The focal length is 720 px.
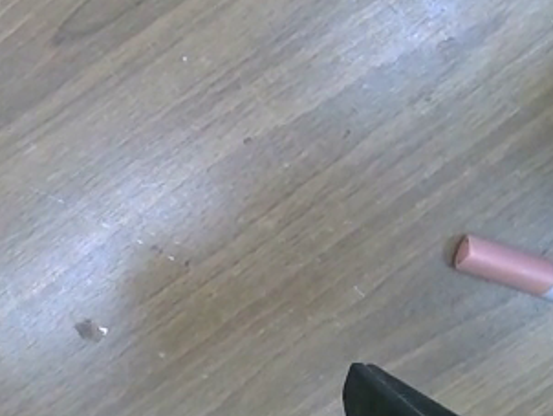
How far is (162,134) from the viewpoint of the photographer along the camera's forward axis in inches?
9.99

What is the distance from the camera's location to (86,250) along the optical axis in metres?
0.253

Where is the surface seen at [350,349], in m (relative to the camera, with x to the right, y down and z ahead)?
(0.026, 0.050, 0.257)

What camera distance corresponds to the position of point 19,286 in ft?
0.826

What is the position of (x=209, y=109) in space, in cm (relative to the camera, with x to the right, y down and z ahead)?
(-2.4, -3.4, 25.5)

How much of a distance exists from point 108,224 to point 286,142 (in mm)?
69

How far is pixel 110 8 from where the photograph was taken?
9.96 inches

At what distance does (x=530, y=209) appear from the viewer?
26.0 cm

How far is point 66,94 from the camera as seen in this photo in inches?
9.93

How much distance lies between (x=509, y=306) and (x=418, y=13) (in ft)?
0.344

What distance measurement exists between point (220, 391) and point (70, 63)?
0.129m

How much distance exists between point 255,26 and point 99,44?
0.054 metres

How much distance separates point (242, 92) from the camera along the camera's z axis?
0.837ft

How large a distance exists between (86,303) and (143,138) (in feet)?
0.205

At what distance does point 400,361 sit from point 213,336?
67 mm

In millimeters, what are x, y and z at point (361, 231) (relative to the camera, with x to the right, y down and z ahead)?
(29, 9, 257)

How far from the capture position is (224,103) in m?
0.255

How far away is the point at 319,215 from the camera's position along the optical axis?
256 mm
